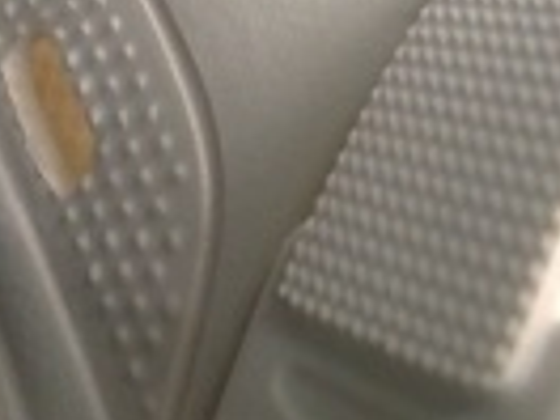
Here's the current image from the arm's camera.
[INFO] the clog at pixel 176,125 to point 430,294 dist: 1.1 inches
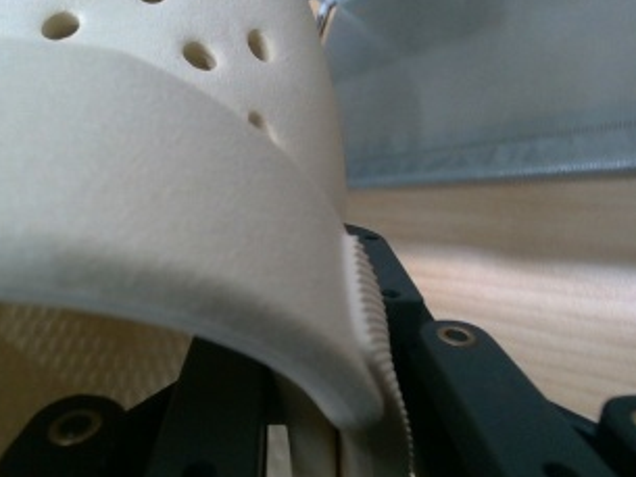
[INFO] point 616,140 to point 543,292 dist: 3.6 inches
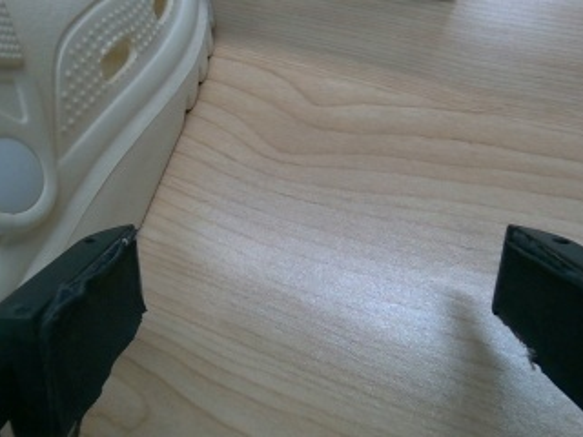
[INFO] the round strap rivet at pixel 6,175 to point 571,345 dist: 4.9 inches
